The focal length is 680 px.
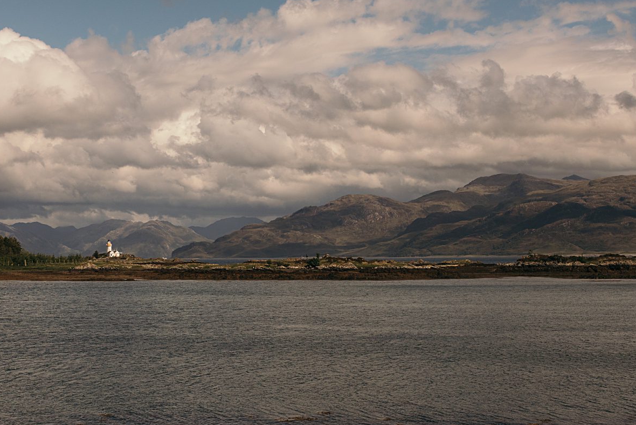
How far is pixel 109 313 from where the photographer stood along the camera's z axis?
7664 cm

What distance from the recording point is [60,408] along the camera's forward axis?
28.5 m

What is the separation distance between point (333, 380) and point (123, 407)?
11787mm

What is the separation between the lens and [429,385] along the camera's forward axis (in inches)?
1355

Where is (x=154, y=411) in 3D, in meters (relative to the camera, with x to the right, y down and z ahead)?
(-7.03, 8.58, 28.29)

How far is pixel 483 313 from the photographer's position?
77203mm

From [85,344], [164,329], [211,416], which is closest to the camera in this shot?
[211,416]

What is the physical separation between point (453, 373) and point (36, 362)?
2489cm

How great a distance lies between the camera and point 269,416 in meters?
27.8

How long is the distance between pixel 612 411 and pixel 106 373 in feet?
82.9

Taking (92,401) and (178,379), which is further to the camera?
(178,379)

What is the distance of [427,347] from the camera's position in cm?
4872

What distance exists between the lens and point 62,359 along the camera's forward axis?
138 feet

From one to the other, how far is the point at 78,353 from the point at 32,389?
13.2 metres

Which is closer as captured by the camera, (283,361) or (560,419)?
(560,419)

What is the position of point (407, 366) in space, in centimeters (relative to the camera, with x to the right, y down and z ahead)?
(516, 909, 4030)

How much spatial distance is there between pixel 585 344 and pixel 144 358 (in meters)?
31.6

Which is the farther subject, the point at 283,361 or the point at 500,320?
the point at 500,320

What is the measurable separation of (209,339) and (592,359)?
2711cm

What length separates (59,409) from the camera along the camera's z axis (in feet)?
92.9

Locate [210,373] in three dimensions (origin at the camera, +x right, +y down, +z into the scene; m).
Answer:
(-6.09, 9.13, 37.67)

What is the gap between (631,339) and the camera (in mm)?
54030

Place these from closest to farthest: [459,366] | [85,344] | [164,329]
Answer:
[459,366] → [85,344] → [164,329]
